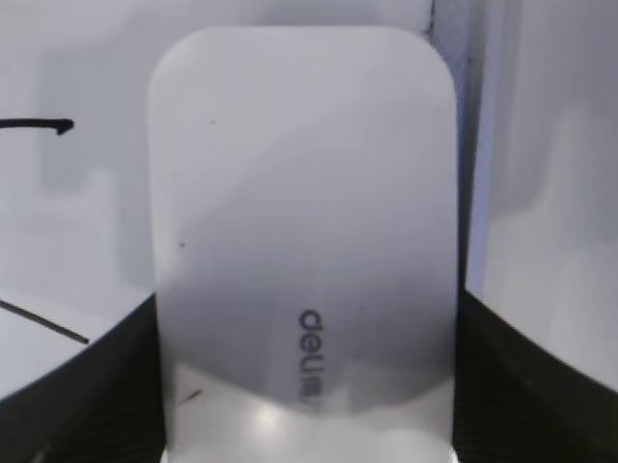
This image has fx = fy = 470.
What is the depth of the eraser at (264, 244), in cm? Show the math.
Real size: about 6.2 cm
Endpoints: (154, 244), (457, 244)
Apparent size = 457 - 154 = 303 px
Depth = focal length * real size / apparent size = 470 * 6.2 / 303 = 9.6 cm
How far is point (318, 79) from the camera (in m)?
0.10
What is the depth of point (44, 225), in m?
0.12
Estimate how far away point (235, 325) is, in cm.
9.6
